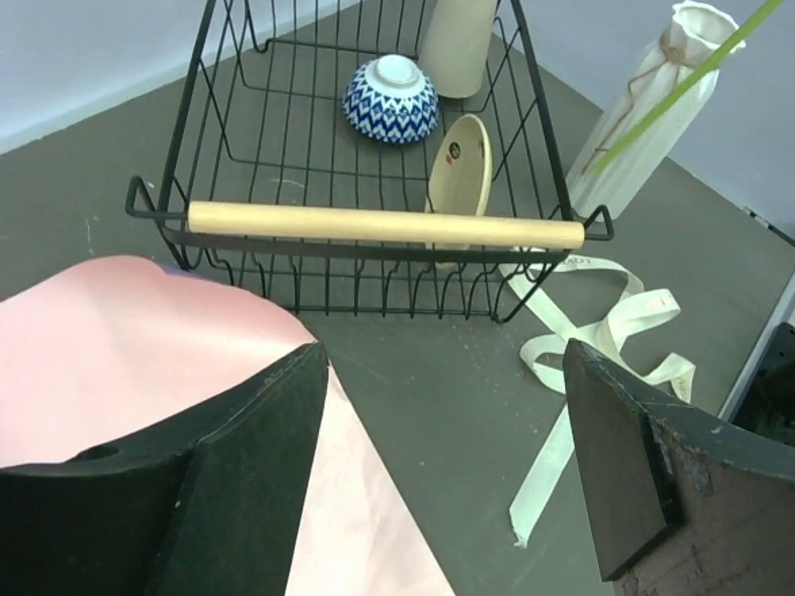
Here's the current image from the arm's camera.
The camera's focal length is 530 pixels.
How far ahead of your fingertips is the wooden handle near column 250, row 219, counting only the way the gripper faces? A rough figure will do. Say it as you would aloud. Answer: Fifteen centimetres.
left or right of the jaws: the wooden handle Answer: Left.
